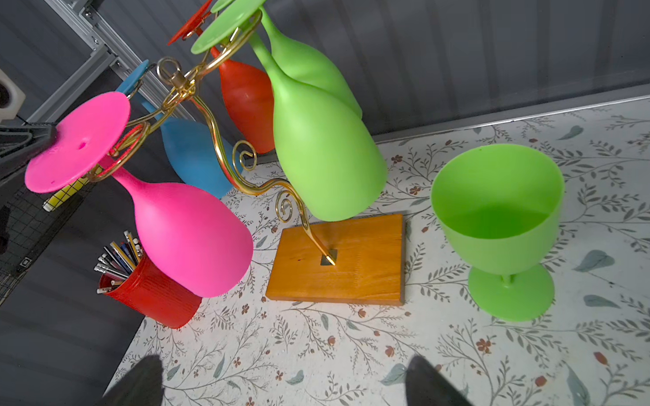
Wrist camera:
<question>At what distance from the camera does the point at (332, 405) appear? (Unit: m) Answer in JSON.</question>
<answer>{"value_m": 0.361}</answer>
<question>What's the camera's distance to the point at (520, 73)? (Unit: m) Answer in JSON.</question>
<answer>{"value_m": 0.468}</answer>
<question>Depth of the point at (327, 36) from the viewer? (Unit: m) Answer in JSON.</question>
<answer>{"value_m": 0.489}</answer>
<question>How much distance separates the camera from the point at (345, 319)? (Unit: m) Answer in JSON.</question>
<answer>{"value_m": 0.415}</answer>
